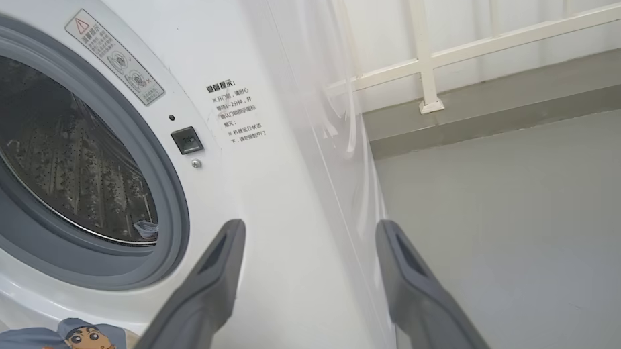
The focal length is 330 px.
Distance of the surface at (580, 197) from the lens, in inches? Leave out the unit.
25.1
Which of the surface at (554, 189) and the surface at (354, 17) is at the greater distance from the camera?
surface at (354, 17)
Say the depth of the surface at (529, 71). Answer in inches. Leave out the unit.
38.6
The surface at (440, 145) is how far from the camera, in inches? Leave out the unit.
37.2
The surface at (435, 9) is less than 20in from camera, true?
no
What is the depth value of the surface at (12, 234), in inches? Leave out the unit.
15.9
